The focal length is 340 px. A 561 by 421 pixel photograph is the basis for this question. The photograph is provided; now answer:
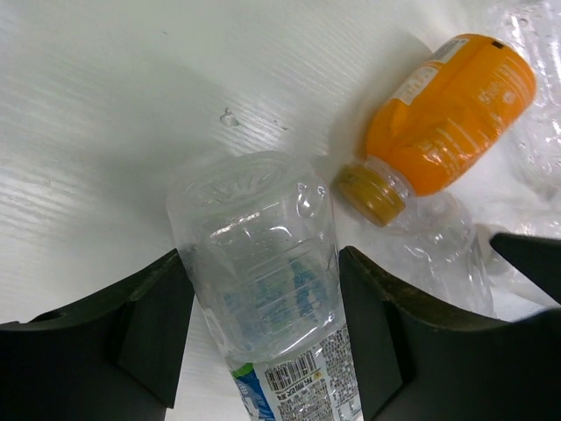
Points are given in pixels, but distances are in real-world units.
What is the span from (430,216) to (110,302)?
0.192 metres

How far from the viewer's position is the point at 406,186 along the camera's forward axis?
19.9 centimetres

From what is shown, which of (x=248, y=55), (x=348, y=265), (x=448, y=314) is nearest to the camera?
(x=448, y=314)

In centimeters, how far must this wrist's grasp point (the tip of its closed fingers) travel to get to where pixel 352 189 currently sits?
7.6

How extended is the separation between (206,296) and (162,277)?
0.108 feet

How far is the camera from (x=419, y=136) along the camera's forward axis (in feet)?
0.615

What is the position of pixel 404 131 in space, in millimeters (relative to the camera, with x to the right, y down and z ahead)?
(68, -47, 191)

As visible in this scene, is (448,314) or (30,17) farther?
(30,17)

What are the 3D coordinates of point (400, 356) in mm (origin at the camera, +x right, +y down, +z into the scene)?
(26, 31, 76)

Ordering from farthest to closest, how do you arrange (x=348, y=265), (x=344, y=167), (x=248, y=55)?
(x=344, y=167)
(x=248, y=55)
(x=348, y=265)

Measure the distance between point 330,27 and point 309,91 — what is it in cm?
3.8

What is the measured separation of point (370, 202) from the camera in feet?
0.642

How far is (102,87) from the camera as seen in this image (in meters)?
0.160

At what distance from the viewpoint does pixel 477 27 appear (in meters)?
0.238

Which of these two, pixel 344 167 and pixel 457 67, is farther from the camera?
pixel 344 167

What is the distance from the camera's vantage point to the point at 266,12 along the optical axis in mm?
181

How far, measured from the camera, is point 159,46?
16.5 cm

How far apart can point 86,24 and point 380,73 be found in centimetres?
16.4

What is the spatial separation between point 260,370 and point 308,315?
0.098 feet

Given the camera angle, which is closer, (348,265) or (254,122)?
(348,265)

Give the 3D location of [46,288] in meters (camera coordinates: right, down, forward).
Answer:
(-0.120, 0.037, 0.171)

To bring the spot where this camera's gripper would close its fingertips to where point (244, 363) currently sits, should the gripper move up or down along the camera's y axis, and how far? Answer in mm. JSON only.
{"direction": "down", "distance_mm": 45}

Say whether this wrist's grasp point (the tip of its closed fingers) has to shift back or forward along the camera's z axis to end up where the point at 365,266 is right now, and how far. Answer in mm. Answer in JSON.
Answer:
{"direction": "back", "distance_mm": 34}

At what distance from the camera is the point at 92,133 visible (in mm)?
163

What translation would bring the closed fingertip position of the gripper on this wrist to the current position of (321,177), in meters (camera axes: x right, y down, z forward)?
(0.030, -0.040, 0.069)

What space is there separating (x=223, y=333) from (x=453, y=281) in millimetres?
231

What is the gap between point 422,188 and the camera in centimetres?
19.9
